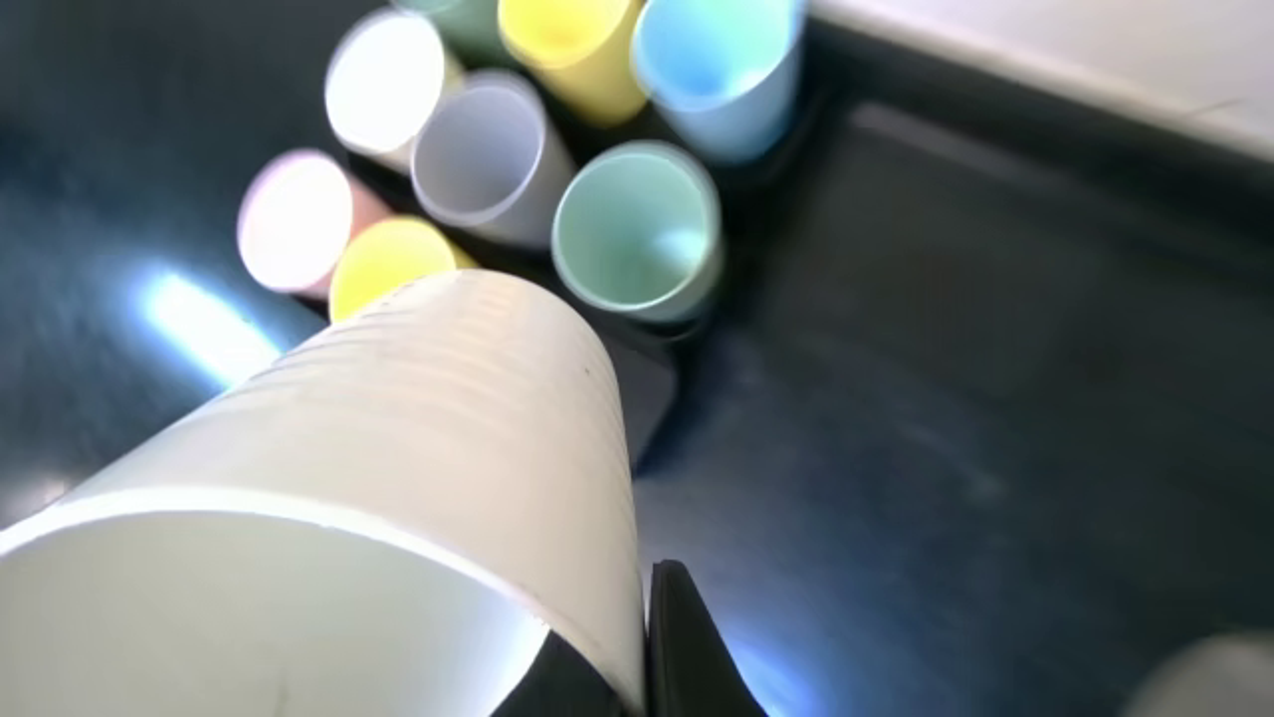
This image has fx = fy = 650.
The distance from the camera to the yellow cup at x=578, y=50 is 31 cm.
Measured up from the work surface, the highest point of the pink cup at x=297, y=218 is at 9 cm.
